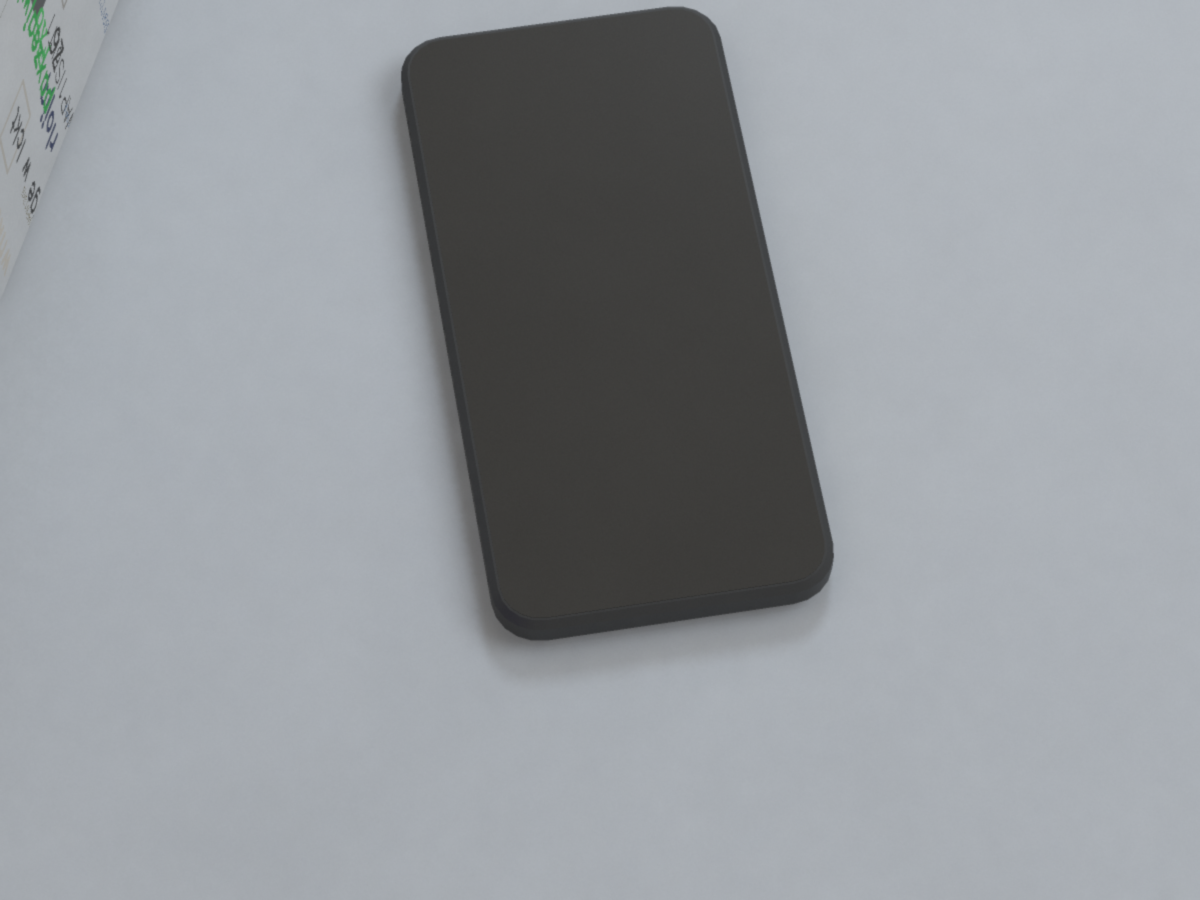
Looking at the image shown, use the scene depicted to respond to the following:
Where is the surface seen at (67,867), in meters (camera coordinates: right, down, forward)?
(-0.107, 0.084, 0.804)

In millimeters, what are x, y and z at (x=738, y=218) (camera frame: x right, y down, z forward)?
(30, -50, 869)

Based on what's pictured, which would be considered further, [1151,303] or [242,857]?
[1151,303]

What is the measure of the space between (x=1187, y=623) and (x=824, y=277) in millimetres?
111

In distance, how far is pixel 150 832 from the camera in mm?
808

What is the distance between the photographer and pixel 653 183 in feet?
2.866

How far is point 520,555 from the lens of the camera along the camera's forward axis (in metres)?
0.829

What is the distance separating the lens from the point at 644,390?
0.849 meters

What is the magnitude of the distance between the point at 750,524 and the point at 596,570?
34 mm

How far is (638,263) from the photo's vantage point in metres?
0.864

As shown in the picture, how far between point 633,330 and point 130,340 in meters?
0.108

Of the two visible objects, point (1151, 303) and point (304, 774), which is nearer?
point (304, 774)

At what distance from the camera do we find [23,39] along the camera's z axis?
83.7cm

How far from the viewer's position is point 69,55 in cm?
87.5

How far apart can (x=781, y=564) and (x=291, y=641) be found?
102 mm

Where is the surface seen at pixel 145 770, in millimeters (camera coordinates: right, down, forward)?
(-92, 65, 814)

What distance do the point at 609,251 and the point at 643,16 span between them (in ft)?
0.203

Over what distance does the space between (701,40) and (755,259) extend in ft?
0.190

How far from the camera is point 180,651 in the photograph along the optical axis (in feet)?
2.713

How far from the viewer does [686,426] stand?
84.4cm
